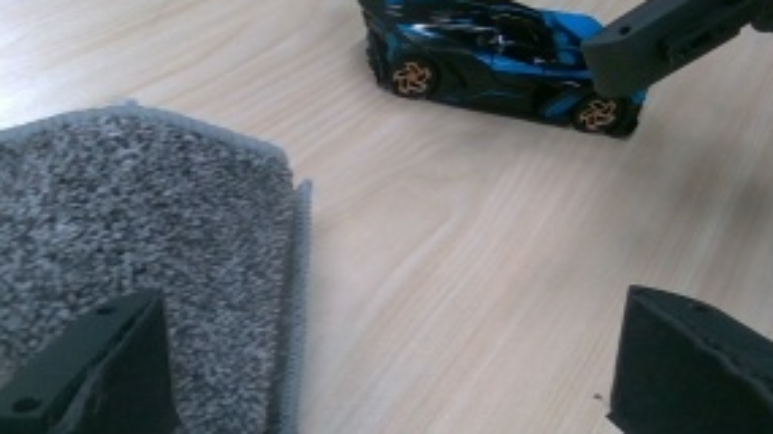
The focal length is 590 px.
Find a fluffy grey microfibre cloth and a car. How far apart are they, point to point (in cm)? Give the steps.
Fluffy grey microfibre cloth: at (82, 207), depth: about 13.9 cm
Car: at (470, 50), depth: about 26.3 cm
Gap across the image: about 14.8 cm
Depth gap = 26.3 - 13.9 = 12.4 cm
Distance = sqrt(gap across the image^2 + depth gap^2) = sqrt(14.8^2 + 12.4^2) = 19.3 cm
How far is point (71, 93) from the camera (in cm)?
24.2
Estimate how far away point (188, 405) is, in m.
0.132
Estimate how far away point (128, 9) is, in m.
0.284
